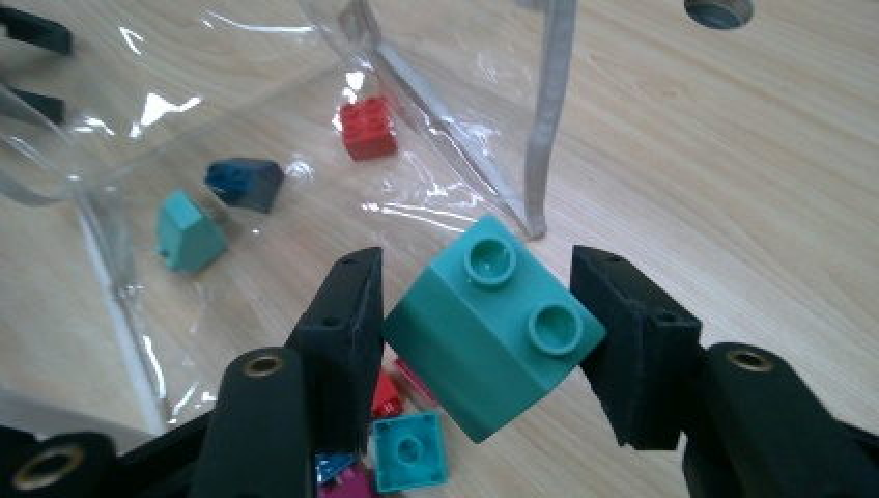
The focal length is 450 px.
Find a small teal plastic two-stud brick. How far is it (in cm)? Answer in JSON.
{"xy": [407, 436], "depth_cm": 21.2}
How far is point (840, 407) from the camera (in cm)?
22.4
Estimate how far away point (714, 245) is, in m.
0.263
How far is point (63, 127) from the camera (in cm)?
33.7
